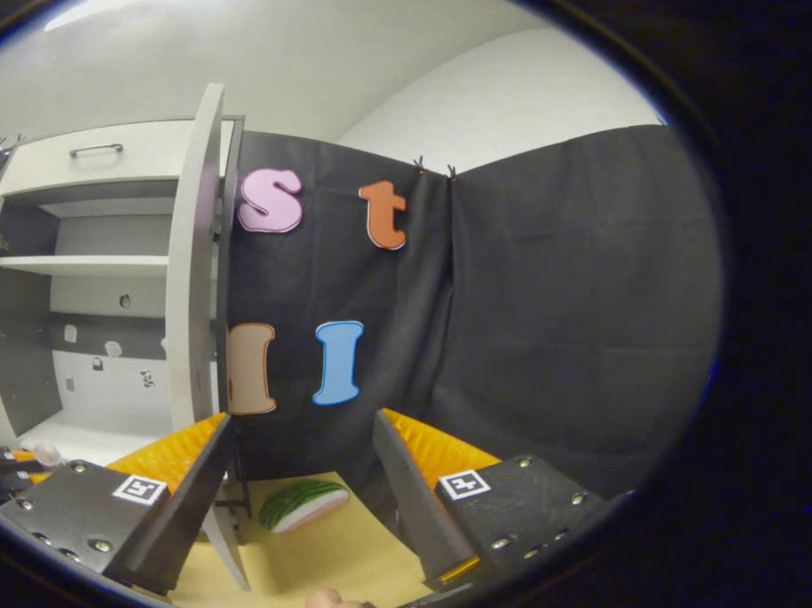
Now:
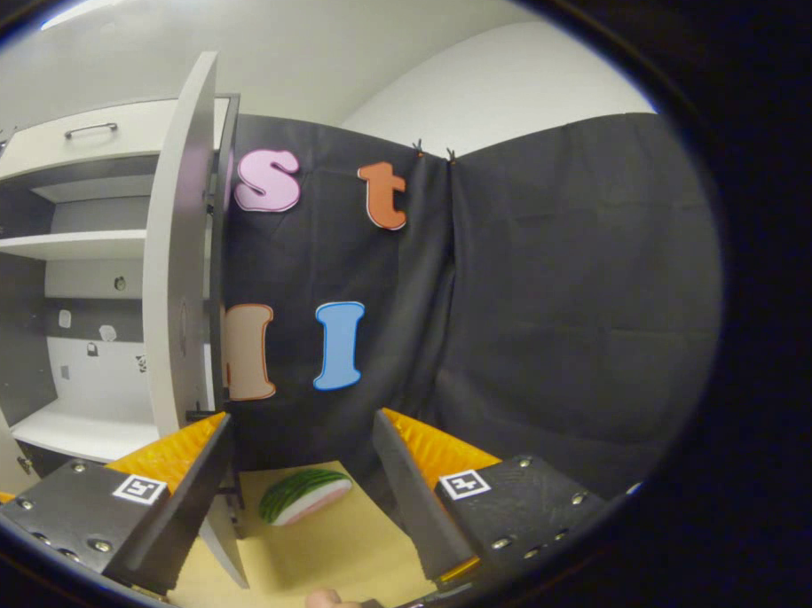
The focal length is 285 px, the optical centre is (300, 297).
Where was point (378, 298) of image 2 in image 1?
[377, 317]
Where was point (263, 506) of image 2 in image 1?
[263, 514]
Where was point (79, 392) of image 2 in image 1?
[84, 404]
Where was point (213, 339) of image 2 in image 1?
[219, 355]
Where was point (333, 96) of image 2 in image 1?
[335, 109]
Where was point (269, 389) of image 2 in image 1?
[269, 404]
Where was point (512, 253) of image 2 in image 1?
[509, 273]
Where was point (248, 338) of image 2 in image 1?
[250, 355]
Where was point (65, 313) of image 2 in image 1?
[70, 328]
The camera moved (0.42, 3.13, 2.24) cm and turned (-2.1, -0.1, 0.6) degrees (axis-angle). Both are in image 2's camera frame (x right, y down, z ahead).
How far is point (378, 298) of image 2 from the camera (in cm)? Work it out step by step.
In image 1: (377, 317)
Lens distortion: small
Without the rotation = (377, 317) rotated by (2.1, 0.1, -0.6) degrees = (378, 306)
Disparity in y = 306 - 298 = 8 px, too small to triangulate
Depth by eye ≈ 83.9 cm
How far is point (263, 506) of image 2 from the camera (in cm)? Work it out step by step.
In image 1: (263, 514)
Lens distortion: too large to triangulate
Depth by eye ≈ 66.0 cm
